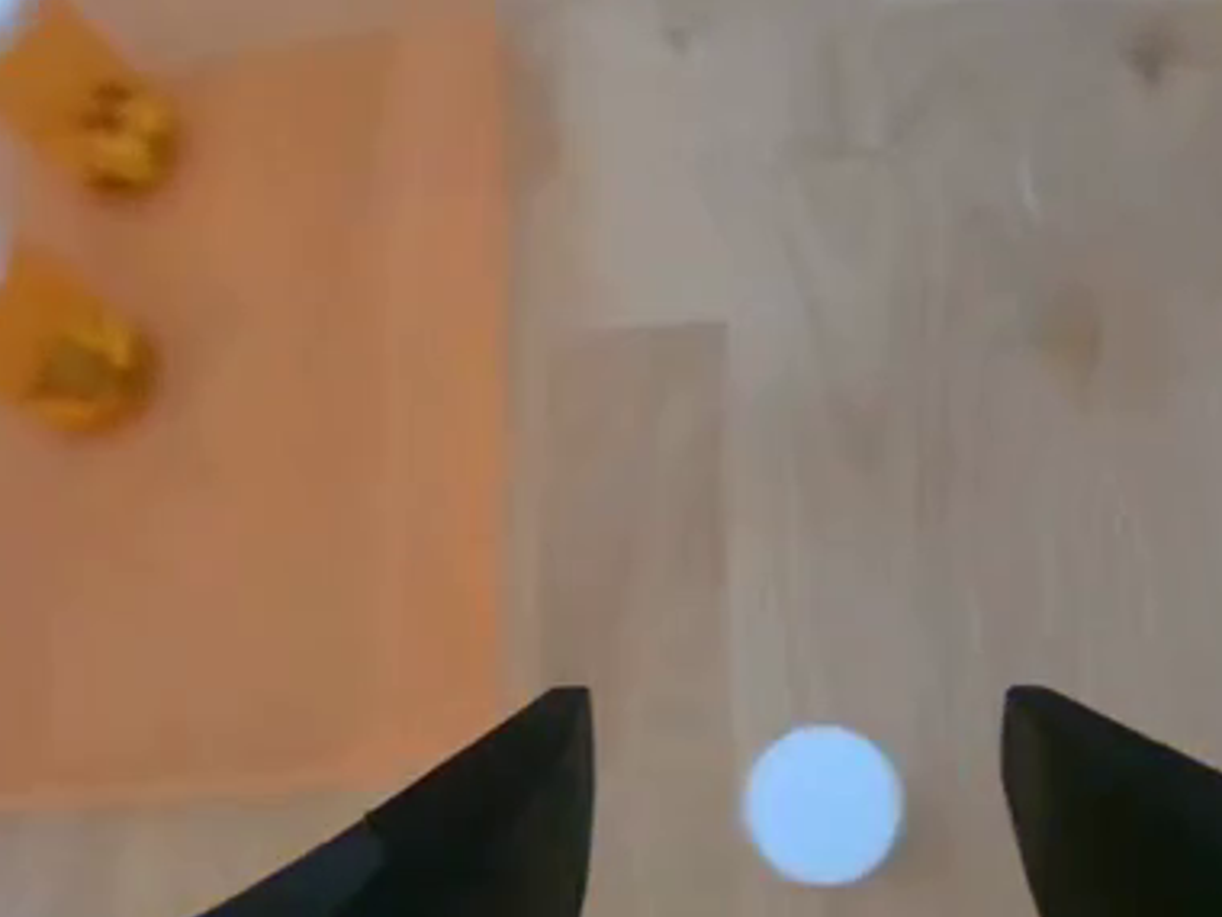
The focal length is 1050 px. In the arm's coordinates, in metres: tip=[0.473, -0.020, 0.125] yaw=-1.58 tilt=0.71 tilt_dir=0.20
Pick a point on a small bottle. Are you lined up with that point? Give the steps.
Small bottle: at (821, 802)
Spot straight below the gripper: (847, 809)
Error right in the image ≈ -0.004 m
Error up in the image ≈ 0.001 m
Image right, in the arm's axes = (cos(yaw), sin(yaw)) = (cos(-1.58), sin(-1.58)) = (-0.009, -1.000)
Image up, in the arm's axes = (-sin(yaw), cos(yaw)) = (1.000, -0.009)
Move = error right × image right + error up × image up = -0.004 × (-0.009, -1.000) + 0.001 × (1.000, -0.009) = (0.001, 0.004) m
Goal = tip + move = (0.473, -0.020) + (0.001, 0.004) = (0.474, -0.016) m
Distance to move = √(0.001² + 0.004²) = 0.004 m
Lined up (within 0.02 m)? 0.004 < 0.02, so yes
